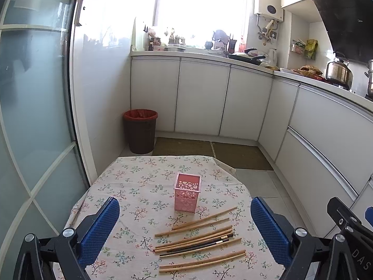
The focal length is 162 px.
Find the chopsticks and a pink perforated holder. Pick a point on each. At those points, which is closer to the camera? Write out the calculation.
Chopsticks: pixel (199, 238), depth ≈ 41.1 cm
Pink perforated holder: pixel (187, 195), depth ≈ 45.6 cm
Compare the depths: 41.1 < 45.6
Answer: chopsticks
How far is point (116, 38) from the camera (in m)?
0.751
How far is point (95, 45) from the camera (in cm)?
56.2
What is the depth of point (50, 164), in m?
0.329
